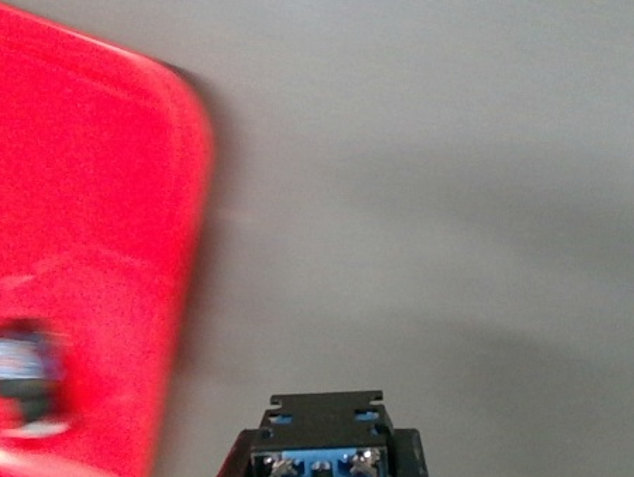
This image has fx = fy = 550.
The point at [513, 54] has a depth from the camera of 230 millimetres.
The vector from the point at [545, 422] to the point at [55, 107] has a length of 301 millimetres.
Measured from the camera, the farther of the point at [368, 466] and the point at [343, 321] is the point at [343, 321].
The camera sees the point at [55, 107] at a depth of 282 millimetres.
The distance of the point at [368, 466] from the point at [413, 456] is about 16 millimetres.
